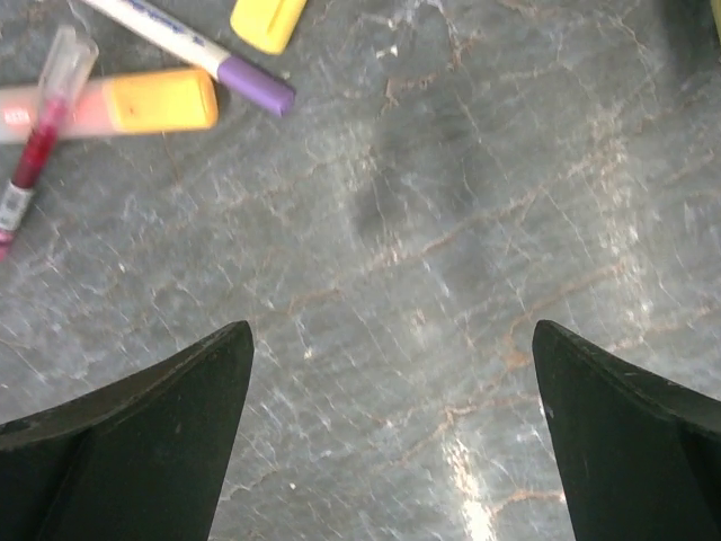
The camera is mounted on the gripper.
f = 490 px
Q1. A sideways reach starts at the red pen at pixel 73,51 and ends at the purple-capped pen at pixel 216,55. Which image direction is that, left or right?
A1. right

Q2. From the camera's view, to sweep the red pen at pixel 73,51 away from the gripper, do you sweep to the left?
A2. yes

